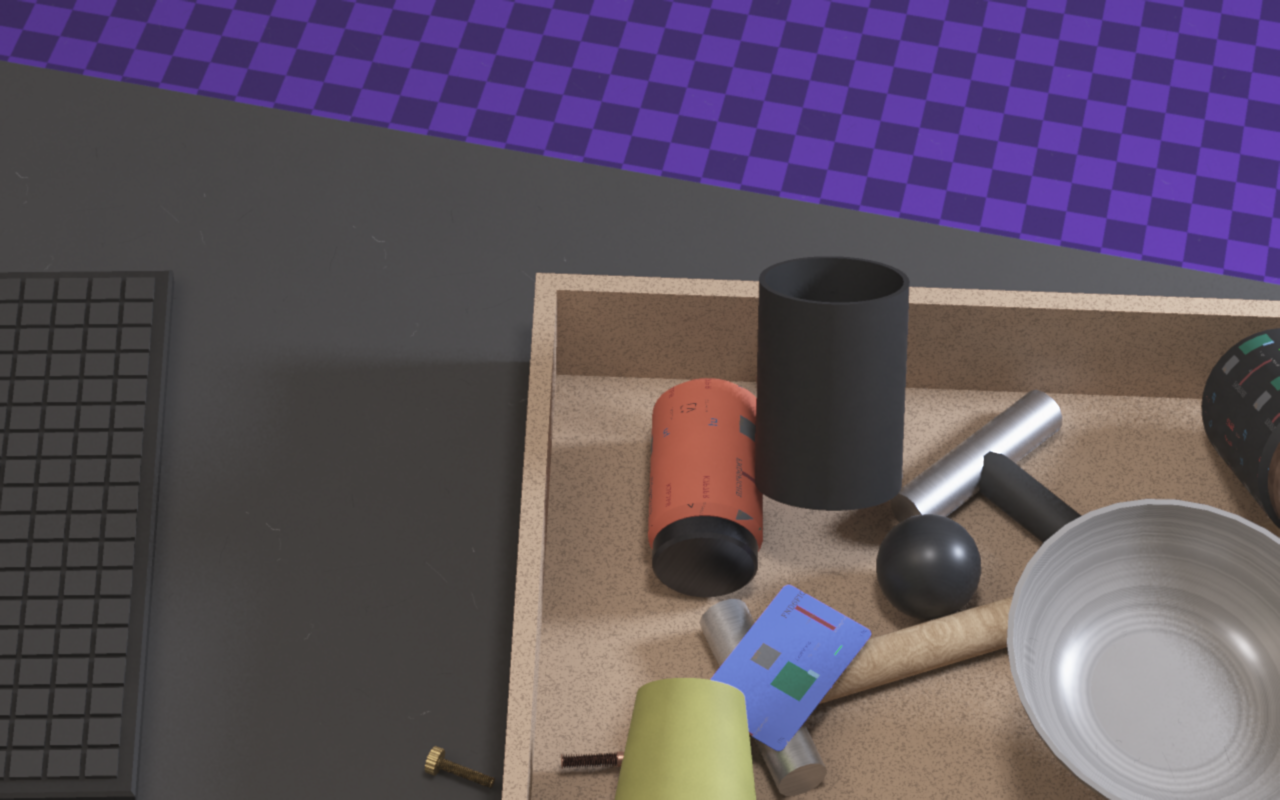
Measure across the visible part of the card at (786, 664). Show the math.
Actual size ≈ 5.3 cm
Edge pixels: (747, 634), (825, 694)
Size in the image = sqrt((825 - 747)^2 + (694 - 634)^2) = 98 px
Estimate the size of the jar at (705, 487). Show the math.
Actual size ≈ 11.9 cm
Edge pixels: (705, 378), (705, 596)
Size in the image = 596 - 378 = 218 px
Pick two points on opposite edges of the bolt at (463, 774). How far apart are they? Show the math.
Actual size ≈ 3.6 cm
Edge pixels: (427, 757), (490, 788)
Size in the image = sqrt((490 - 427)^2 + (788 - 757)^2) = 70 px
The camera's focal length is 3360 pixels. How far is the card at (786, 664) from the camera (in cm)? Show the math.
Distance from the camera = focal length * actual size / size in the image = 3360 * 5.3 / 98 = 181.7 cm
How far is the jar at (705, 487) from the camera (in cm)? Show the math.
Distance from the camera = focal length * actual size / size in the image = 3360 * 11.9 / 218 = 183.4 cm
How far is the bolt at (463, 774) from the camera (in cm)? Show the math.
Distance from the camera = focal length * actual size / size in the image = 3360 * 3.6 / 70 = 172.8 cm
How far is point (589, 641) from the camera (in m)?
1.781
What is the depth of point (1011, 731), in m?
1.751
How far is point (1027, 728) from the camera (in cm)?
175.2
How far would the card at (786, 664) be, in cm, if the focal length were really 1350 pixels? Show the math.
Distance from the camera = focal length * actual size / size in the image = 1350 * 5.3 / 98 = 73.0 cm
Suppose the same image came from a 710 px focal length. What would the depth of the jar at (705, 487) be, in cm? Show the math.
Distance from the camera = focal length * actual size / size in the image = 710 * 11.9 / 218 = 38.8 cm
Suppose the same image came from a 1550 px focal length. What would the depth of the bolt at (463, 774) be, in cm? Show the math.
Distance from the camera = focal length * actual size / size in the image = 1550 * 3.6 / 70 = 79.7 cm
